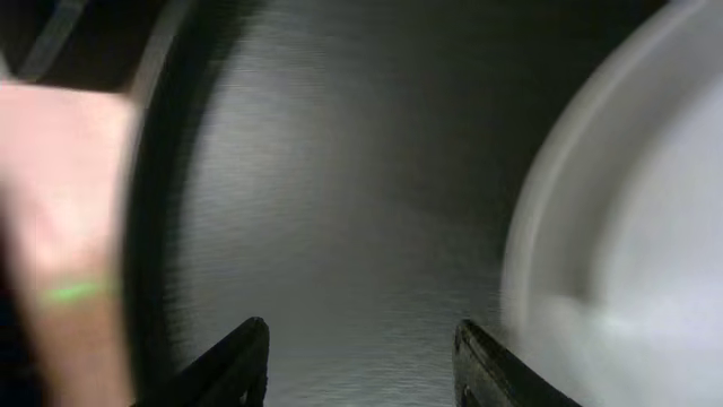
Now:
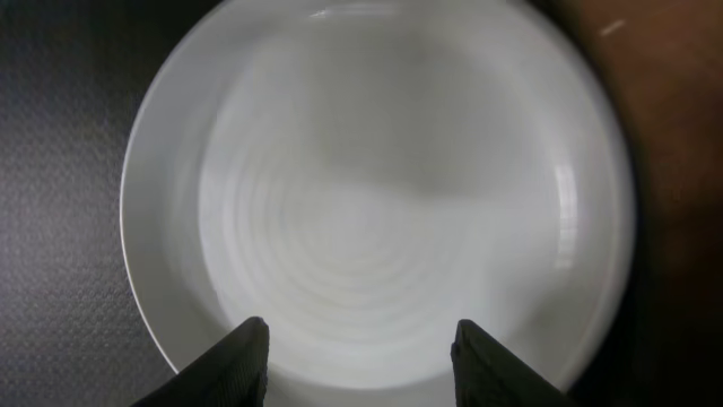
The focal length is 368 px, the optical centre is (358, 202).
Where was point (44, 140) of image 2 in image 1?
[387, 43]
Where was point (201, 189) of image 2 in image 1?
[628, 178]
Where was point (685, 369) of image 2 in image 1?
out of view
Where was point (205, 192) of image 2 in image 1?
[632, 185]
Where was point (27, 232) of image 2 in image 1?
[326, 151]
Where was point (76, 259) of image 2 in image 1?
[377, 206]
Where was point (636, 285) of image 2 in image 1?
out of view
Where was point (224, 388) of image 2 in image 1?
on the gripper
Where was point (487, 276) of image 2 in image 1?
out of view
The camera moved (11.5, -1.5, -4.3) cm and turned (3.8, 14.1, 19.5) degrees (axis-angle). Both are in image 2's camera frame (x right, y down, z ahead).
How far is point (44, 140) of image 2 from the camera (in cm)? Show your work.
In image 1: (387, 43)
Lens distortion: small
Corrected for the turn = (387, 43) rotated by (-3.8, -14.1, -19.5) degrees = (247, 82)
Parallax in x = 247 − 44 = 203 px
Pixels from centre = 247 − 358 = -111 px
Depth = (focal length × move right − pixels from centre × move ahead) / parallax = (368 × 11.5 − (-111) × (-4.3)) / 203 = (4232 − 477.3) / 203 = 3754.7 / 203 = 18.5 cm
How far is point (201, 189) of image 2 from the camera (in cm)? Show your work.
In image 1: (628, 178)
Lens distortion: small
Corrected for the turn = (628, 178) rotated by (-3.8, -14.1, -19.5) degrees = (492, 141)
Parallax in x = 492 − 201 = 291 px
Pixels from centre = 492 − 358 = 134 px
Depth = (focal length × move right − pixels from centre × move ahead) / parallax = (368 × 11.5 − 134 × (-4.3)) / 291 = (4232 − (-576.2)) / 291 = 4808.2 / 291 = 16.5 cm
